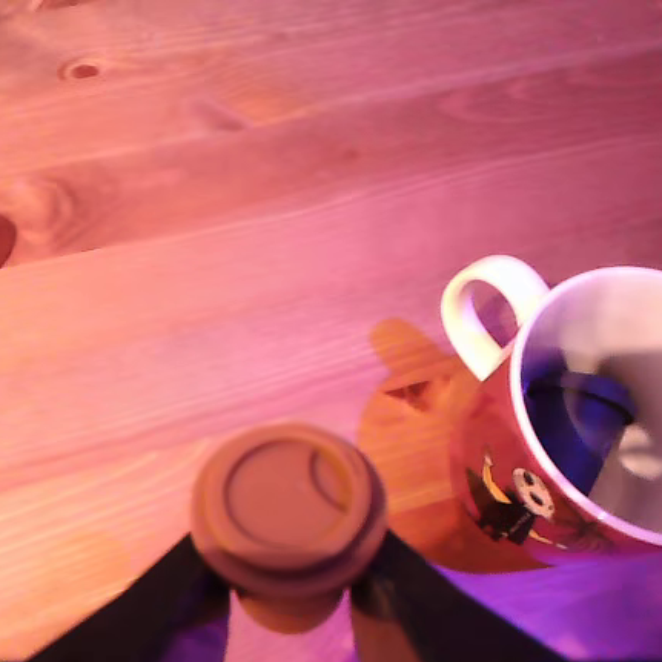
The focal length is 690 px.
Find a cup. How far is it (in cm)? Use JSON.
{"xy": [530, 476], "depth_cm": 19.3}
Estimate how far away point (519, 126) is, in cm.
33.2
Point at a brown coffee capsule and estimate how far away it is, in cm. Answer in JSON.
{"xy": [291, 507], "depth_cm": 10.4}
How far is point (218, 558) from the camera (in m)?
0.101
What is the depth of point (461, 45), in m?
0.349
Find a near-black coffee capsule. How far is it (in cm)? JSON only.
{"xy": [578, 423], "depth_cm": 23.6}
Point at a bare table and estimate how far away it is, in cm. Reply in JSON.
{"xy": [146, 307], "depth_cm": 28.4}
